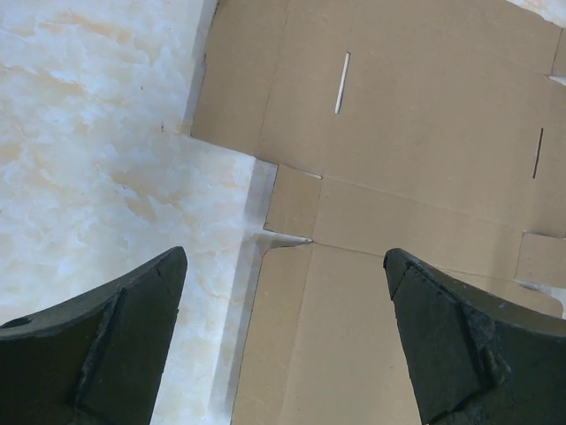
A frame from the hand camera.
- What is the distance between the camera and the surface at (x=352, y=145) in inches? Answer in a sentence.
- The range from the camera to the surface at (x=352, y=145) is 12.8 inches.
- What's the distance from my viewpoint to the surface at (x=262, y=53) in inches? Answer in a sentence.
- The surface at (x=262, y=53) has a depth from the camera of 11.8 inches.
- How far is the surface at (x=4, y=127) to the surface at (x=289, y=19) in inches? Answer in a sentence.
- The distance from the surface at (x=4, y=127) to the surface at (x=289, y=19) is 9.5 inches.
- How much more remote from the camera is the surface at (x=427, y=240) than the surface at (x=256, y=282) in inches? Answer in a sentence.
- Along the optical axis, the surface at (x=427, y=240) is offset behind the surface at (x=256, y=282) by 2.0 inches.
